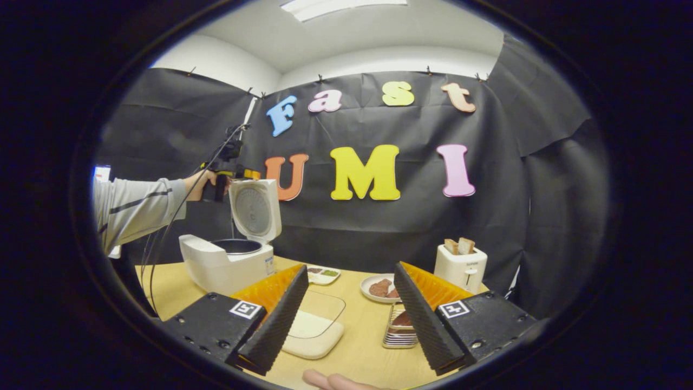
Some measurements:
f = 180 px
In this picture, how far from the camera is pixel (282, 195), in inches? 39.1 inches
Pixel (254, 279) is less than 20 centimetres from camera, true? no
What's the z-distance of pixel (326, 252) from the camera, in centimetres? 88.6 centimetres
